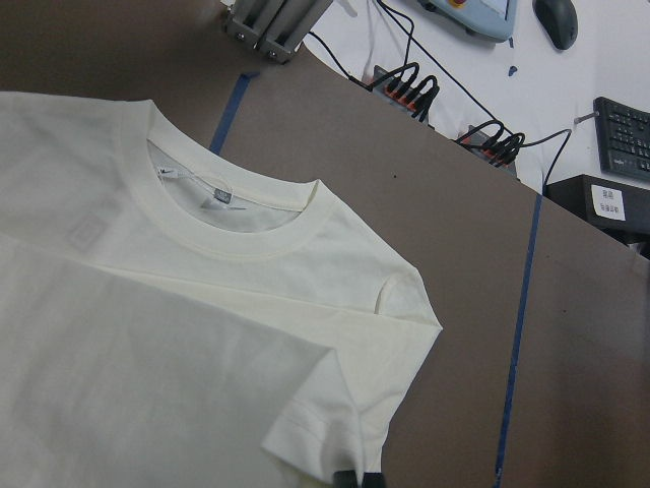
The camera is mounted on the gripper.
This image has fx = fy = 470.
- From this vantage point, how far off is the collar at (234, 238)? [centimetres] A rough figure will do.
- 41 centimetres
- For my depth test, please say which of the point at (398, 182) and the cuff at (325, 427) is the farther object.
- the point at (398, 182)
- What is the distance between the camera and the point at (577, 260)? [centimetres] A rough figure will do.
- 63 centimetres
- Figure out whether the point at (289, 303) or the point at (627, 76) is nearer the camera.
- the point at (289, 303)
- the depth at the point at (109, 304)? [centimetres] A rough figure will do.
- 32 centimetres
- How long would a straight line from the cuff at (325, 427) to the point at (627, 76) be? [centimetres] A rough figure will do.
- 107 centimetres
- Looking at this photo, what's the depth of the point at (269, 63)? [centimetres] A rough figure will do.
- 46 centimetres
